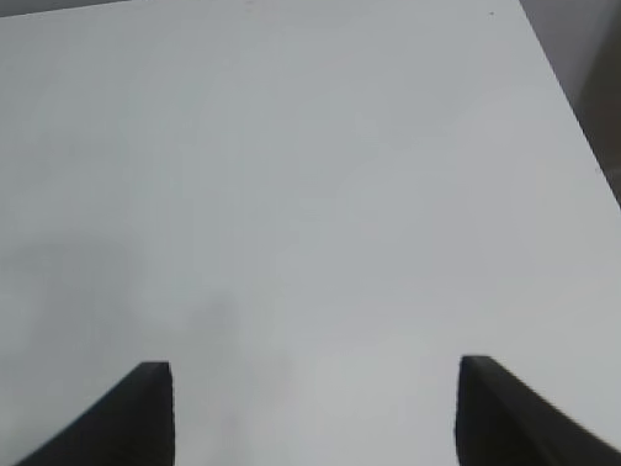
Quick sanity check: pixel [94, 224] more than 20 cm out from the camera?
Yep.
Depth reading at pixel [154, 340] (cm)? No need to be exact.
41 cm, roughly.
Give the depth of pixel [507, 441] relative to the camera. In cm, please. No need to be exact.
Somewhere near 9 cm.
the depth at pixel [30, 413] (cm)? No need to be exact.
Estimated at 38 cm.
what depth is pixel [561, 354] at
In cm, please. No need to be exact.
Estimated at 40 cm.
